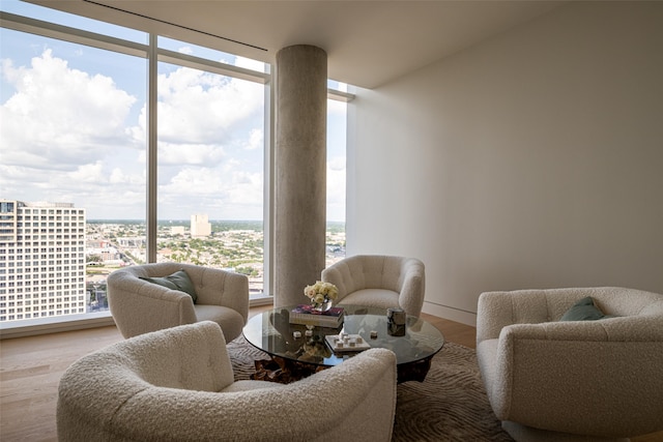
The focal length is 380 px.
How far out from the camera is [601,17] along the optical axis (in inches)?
124

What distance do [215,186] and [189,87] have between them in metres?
1.24

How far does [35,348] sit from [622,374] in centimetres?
425

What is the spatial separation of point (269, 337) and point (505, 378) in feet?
4.31

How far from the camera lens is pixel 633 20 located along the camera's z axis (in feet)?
9.75

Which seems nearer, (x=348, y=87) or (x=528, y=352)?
(x=528, y=352)

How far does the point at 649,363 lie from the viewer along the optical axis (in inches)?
61.5

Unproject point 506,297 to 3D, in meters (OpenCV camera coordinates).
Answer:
(1.11, 0.49, 2.39)

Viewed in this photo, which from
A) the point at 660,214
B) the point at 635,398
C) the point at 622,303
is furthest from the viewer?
the point at 660,214

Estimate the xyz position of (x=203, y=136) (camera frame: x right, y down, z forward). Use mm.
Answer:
(-1599, -1061, 4688)

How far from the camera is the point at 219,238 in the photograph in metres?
4.84

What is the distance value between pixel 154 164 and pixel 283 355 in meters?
3.19

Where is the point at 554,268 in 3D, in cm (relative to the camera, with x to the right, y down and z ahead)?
(205, 44, 344)

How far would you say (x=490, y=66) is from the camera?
13.1 feet

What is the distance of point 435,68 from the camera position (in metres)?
4.55

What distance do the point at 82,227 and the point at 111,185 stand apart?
0.53 meters

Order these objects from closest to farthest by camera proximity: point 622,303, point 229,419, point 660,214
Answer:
1. point 229,419
2. point 622,303
3. point 660,214

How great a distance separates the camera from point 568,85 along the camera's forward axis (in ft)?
11.0

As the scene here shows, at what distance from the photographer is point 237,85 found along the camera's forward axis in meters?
4.91

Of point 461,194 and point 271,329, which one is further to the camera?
point 461,194

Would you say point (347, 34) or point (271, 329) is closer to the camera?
point (271, 329)

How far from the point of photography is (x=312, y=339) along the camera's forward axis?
7.45 feet

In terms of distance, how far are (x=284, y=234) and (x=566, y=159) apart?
2840mm
